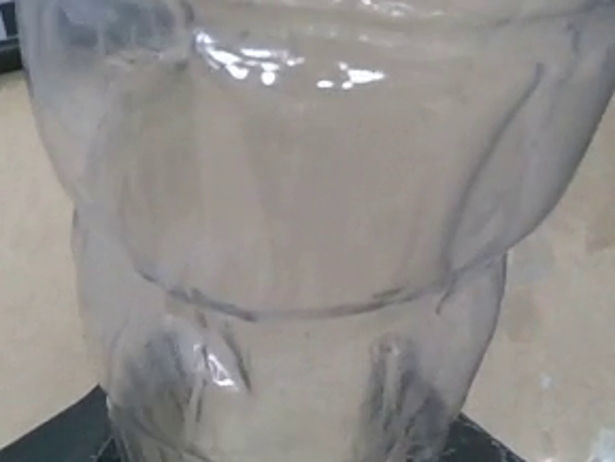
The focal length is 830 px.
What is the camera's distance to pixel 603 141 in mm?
484

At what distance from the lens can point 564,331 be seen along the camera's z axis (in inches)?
16.02

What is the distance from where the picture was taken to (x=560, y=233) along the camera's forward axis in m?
0.443

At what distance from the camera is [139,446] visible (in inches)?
4.07

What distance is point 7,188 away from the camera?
1.511 feet

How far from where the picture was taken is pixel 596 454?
14.50 inches

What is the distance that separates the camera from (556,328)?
0.408 metres

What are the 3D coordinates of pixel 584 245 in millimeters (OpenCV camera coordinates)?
(147, 8, 439)

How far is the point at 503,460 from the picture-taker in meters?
0.092

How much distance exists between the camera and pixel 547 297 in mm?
418
